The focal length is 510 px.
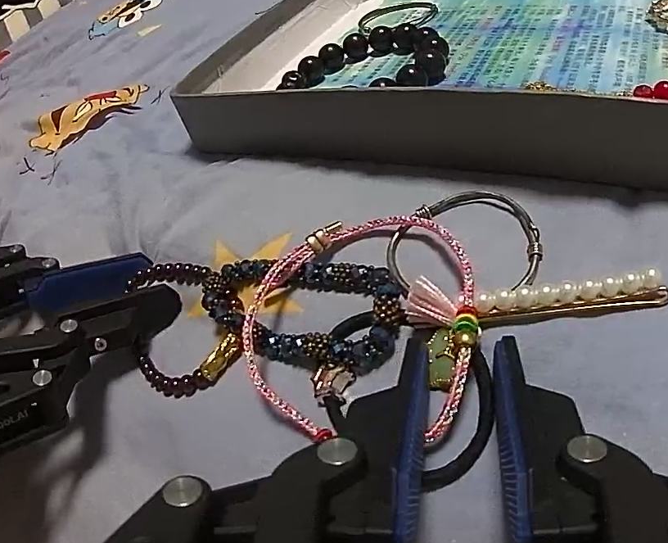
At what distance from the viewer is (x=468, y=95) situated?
145 mm

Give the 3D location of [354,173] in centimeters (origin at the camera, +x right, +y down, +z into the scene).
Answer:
(0.7, -3.7, 19.1)

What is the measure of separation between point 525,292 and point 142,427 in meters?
0.132

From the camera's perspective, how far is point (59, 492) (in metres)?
0.154

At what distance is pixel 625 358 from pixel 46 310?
0.208 metres

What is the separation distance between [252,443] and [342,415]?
0.029 metres

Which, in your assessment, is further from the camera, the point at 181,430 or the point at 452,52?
the point at 452,52

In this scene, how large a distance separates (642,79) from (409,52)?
0.411 feet

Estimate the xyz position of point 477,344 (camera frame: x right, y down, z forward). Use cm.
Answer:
(3.6, 1.9, 12.5)

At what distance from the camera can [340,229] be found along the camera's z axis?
6.81 inches

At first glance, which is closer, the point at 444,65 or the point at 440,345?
the point at 440,345

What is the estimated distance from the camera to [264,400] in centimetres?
14.8

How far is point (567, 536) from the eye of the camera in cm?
6.0

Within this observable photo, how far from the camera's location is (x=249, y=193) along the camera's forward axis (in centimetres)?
20.6

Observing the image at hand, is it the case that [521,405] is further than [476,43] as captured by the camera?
No

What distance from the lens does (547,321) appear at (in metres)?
0.122

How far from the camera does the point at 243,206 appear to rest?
203mm
